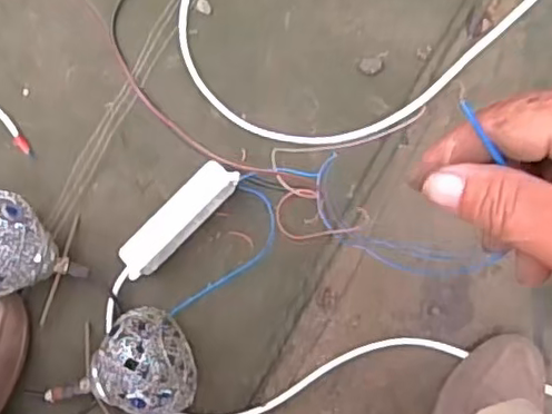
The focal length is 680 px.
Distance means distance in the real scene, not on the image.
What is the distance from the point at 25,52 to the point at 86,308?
293 mm

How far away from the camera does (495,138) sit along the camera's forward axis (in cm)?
25.1

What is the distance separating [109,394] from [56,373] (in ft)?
0.341

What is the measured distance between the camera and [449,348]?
0.741 meters

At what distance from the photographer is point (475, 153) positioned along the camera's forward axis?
0.262 m

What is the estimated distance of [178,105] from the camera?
2.426ft

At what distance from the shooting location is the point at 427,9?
2.598 feet

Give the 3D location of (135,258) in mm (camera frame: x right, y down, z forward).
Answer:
(-144, 52, 678)

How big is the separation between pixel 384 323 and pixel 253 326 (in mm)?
140

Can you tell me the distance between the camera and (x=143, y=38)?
29.40 inches

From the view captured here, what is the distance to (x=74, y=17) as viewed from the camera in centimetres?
74.5

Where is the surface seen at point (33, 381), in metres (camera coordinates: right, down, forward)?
(-0.253, 0.181, 0.693)

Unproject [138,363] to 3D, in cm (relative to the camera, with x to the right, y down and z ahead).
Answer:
(-12.7, 14.2, 61.4)

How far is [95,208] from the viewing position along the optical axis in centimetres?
72.6

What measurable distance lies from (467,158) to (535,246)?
0.045 metres

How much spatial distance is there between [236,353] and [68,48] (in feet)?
1.256

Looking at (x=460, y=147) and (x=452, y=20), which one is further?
(x=452, y=20)

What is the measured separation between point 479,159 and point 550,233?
0.044 m

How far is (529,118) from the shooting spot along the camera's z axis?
0.242m
